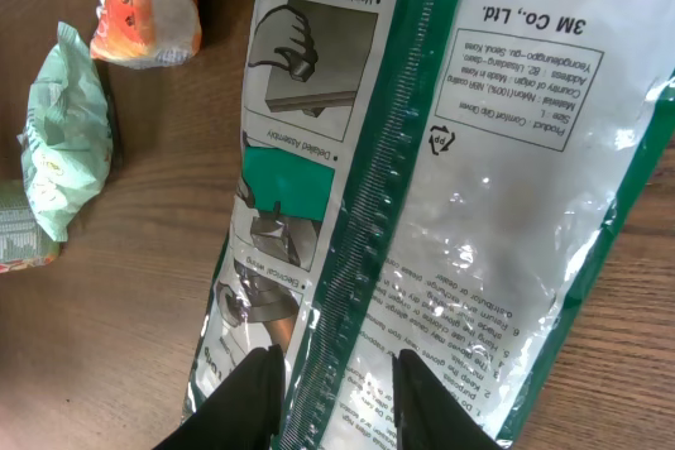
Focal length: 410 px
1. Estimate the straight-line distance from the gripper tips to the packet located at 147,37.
14.1 centimetres
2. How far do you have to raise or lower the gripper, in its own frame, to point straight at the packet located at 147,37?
7.0 centimetres up
